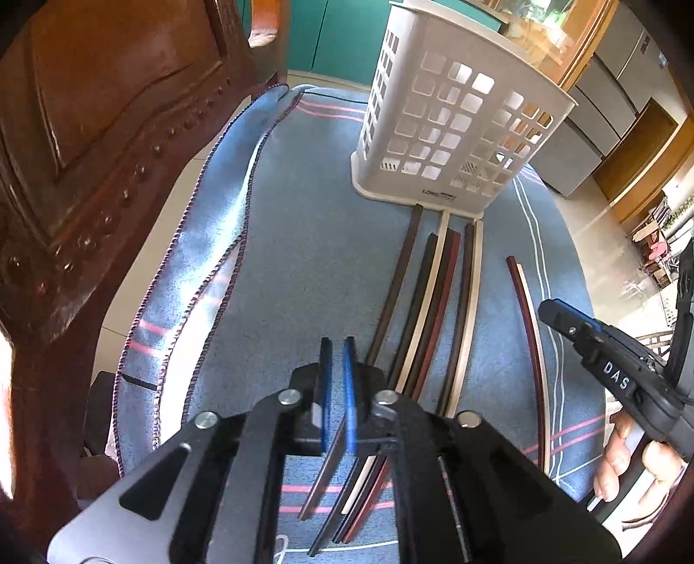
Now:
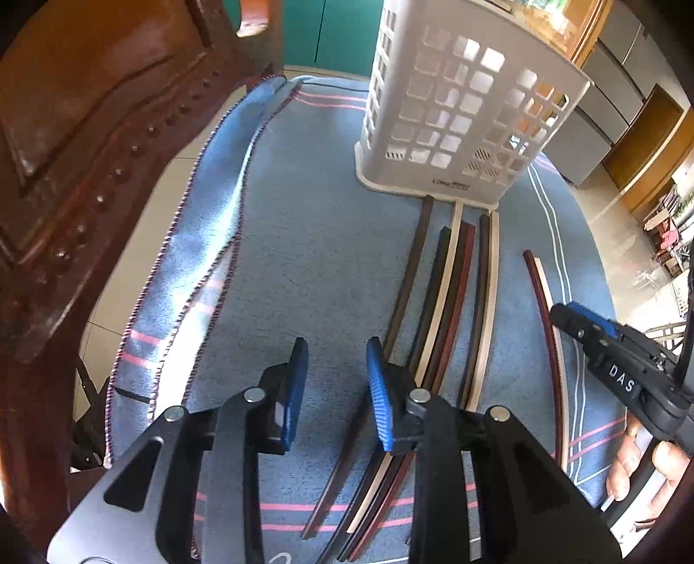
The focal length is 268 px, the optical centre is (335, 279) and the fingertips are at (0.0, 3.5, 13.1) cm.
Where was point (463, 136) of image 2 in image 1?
[452, 151]
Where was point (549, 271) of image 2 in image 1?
[530, 278]
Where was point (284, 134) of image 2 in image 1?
[287, 142]
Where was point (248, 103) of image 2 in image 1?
[253, 110]
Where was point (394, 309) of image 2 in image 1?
[384, 307]
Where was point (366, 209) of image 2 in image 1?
[360, 215]
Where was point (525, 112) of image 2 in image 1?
[511, 130]
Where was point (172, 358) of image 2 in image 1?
[180, 346]
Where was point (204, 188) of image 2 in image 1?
[211, 190]
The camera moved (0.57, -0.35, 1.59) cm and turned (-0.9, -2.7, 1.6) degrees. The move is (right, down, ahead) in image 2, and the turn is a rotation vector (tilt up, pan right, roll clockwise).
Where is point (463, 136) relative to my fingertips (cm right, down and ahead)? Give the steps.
Match in image 1: (452, 151)
Lens distortion: too large to triangulate
Depth by eye ≈ 14.7 cm
Right of the camera ≈ 8.6 cm
Down from the camera ≈ -9.7 cm
From the fingertips = (right, down, depth) − fingertips = (8.6, -9.7, 14.7) − (0.0, 3.5, 13.1) = (8.6, -13.2, 1.6) cm
Would closing now pinch that exact spot? no
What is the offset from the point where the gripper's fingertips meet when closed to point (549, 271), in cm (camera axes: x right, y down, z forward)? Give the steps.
Match in image 1: (530, 278)
Lens distortion: too large to triangulate
Depth by eye ≈ 18.7 cm
Right of the camera ≈ 19.6 cm
Down from the camera ≈ -0.7 cm
From the fingertips = (right, down, depth) − fingertips = (19.6, -0.7, 18.7) − (0.0, 3.5, 13.1) = (19.6, -4.2, 5.6) cm
Would closing now pinch that exact spot? no
